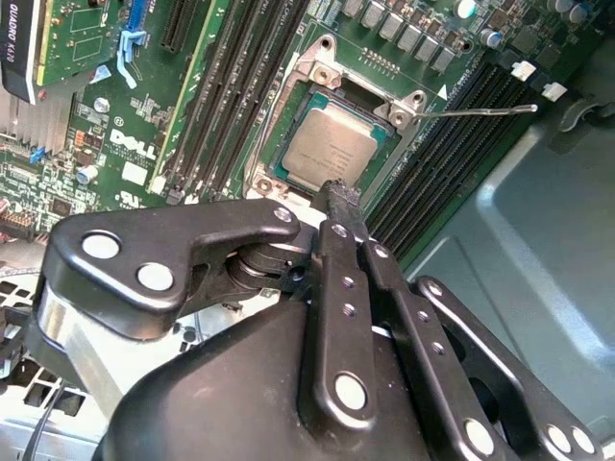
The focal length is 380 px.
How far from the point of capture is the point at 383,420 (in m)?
0.069

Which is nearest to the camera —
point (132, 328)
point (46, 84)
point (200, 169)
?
point (132, 328)

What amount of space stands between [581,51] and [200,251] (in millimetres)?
213

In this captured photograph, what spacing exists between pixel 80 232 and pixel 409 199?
192 millimetres

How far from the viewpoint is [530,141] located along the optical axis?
210 mm

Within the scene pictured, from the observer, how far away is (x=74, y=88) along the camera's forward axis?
0.537 feet

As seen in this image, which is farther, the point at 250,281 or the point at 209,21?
the point at 209,21

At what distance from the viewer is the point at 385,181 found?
22.7 centimetres

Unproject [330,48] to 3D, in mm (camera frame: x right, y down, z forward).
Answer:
(12, -89, 187)

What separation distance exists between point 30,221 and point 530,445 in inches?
11.28

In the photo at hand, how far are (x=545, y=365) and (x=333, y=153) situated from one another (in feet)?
0.452

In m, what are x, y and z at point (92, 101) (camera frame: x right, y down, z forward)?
(-0.115, -0.069, 0.203)

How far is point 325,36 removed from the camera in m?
0.183

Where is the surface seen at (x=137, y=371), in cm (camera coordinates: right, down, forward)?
(-2.9, 2.5, 6.5)

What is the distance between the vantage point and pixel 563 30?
0.599ft

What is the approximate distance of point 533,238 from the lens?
0.183 metres

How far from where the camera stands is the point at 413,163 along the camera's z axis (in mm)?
217

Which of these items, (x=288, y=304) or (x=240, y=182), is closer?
(x=288, y=304)

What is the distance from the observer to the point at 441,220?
24.1 centimetres

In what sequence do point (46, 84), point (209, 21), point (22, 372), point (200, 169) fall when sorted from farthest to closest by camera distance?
point (22, 372) > point (200, 169) > point (209, 21) > point (46, 84)

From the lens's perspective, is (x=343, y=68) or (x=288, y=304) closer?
(x=288, y=304)

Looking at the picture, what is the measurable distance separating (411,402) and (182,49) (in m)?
0.187

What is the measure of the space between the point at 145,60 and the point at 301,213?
126 millimetres
